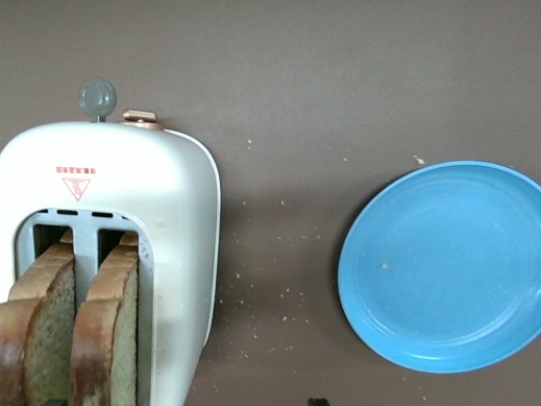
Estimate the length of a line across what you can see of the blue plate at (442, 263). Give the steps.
Actual size ~ 19.5 cm
Edge pixels: (441, 164), (441, 372)
Size in the image = 372 - 164 = 208 px
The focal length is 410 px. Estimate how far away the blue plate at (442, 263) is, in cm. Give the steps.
Distance = focal length * actual size / size in the image = 410 * 19.5 / 208 = 38.4 cm
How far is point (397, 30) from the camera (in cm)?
34.1
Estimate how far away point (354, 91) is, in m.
0.356
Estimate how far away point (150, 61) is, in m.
0.366
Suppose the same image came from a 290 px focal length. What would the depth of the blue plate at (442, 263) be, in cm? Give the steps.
Distance = focal length * actual size / size in the image = 290 * 19.5 / 208 = 27.2 cm
